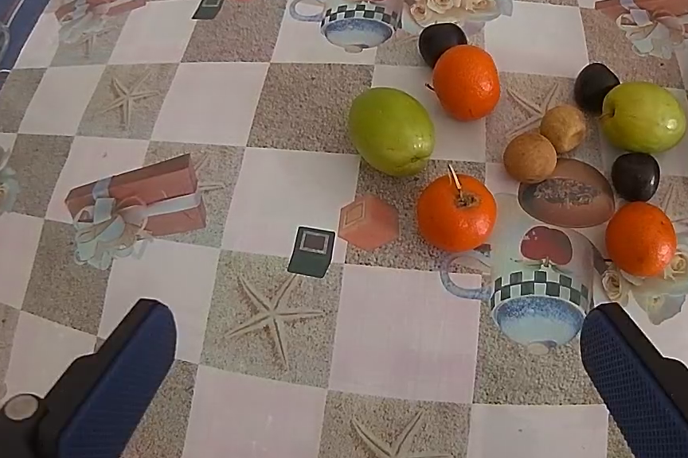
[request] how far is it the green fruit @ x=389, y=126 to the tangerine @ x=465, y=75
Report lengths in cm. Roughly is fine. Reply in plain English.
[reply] From the green fruit @ x=389, y=126 to the tangerine @ x=465, y=75 it is 5 cm.
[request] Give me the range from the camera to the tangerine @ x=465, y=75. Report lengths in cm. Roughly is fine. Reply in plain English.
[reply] The distance from the camera to the tangerine @ x=465, y=75 is 24 cm.
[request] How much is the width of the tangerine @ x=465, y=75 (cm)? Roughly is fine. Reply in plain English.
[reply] The true width of the tangerine @ x=465, y=75 is 3 cm.
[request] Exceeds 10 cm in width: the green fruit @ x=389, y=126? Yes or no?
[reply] No
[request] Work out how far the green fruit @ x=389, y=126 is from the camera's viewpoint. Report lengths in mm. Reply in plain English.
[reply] The estimated depth of the green fruit @ x=389, y=126 from the camera is 230 mm.
